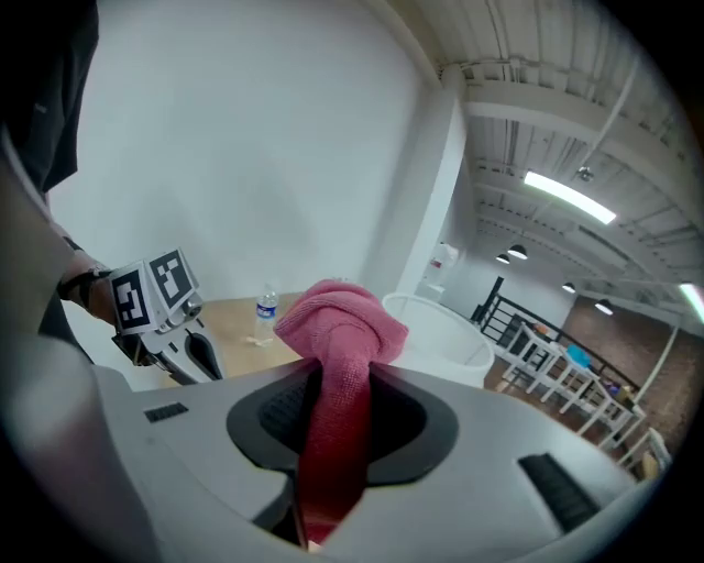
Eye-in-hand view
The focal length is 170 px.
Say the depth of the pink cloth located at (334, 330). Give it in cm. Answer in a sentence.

I'd say 10.1 centimeters.

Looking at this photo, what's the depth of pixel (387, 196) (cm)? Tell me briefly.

113.5 centimeters or so.

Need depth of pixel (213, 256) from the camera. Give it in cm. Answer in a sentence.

The camera is 55.5 centimeters from pixel (213, 256).

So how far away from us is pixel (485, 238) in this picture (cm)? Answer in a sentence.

The camera is 451.5 centimeters from pixel (485, 238).

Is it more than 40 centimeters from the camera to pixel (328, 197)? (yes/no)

Yes

